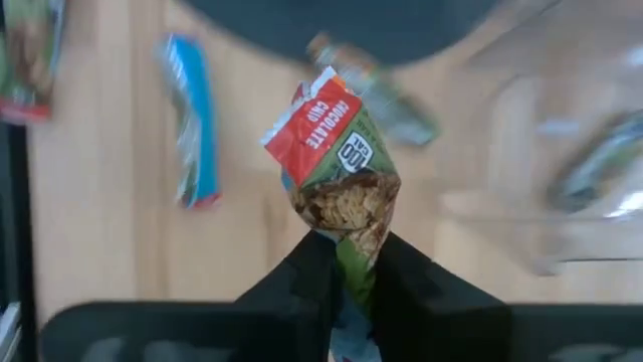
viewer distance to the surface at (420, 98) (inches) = 11
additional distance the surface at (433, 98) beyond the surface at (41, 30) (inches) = 3
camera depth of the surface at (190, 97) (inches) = 9
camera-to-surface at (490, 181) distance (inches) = 12
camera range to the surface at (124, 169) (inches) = 10
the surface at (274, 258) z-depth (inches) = 11
